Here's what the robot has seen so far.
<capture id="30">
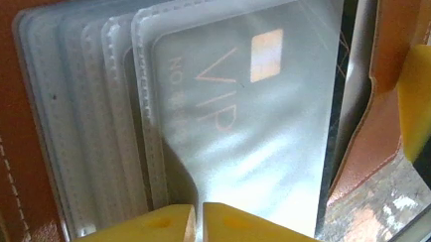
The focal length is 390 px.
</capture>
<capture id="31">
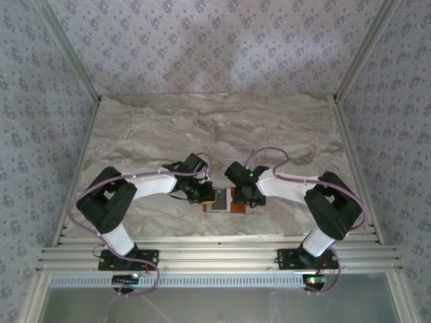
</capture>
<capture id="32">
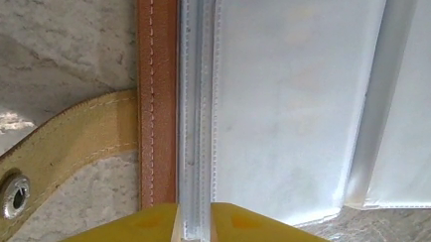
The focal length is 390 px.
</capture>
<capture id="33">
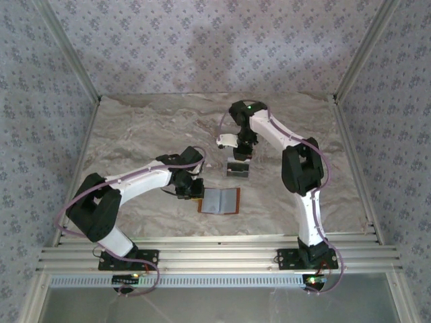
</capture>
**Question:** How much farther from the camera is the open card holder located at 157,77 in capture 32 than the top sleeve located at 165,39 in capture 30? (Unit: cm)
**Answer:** 4.2 cm

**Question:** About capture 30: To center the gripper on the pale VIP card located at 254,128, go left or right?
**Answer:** Right

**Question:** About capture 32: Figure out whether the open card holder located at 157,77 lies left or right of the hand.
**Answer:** Left

